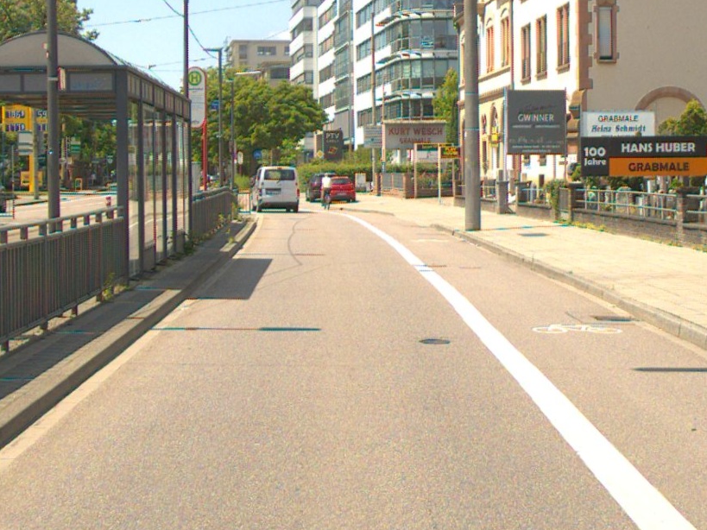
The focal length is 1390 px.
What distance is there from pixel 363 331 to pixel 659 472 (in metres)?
6.49

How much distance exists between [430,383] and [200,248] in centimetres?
1550

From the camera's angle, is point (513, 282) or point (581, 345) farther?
point (513, 282)

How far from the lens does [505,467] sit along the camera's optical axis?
24.1 feet

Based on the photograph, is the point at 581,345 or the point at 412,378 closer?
the point at 412,378

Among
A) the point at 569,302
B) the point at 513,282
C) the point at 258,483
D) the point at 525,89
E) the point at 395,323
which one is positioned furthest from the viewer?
the point at 525,89

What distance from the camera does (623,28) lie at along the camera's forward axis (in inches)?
1932

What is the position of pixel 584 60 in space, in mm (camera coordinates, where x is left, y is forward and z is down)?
(-8231, 49018, -6902)

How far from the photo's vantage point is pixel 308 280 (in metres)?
19.6

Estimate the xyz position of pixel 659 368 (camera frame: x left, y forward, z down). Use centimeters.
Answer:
(-243, 1107, 78)

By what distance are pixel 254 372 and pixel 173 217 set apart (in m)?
11.9

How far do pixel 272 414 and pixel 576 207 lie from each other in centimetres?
2777

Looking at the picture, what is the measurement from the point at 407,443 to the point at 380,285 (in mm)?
10882

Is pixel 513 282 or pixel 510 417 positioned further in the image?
pixel 513 282

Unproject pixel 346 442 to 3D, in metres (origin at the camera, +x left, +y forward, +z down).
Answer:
(0.04, 8.01, 0.96)

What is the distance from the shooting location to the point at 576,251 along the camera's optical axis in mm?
24311

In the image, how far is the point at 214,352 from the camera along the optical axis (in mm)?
11898

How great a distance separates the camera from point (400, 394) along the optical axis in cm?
984

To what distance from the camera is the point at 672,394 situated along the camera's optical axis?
9790 millimetres

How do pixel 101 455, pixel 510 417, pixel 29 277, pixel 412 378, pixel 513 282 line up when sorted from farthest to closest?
pixel 513 282
pixel 29 277
pixel 412 378
pixel 510 417
pixel 101 455

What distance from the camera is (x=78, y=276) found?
13808 millimetres

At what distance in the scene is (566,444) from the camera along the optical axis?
26.5ft

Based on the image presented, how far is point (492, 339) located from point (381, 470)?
585 centimetres
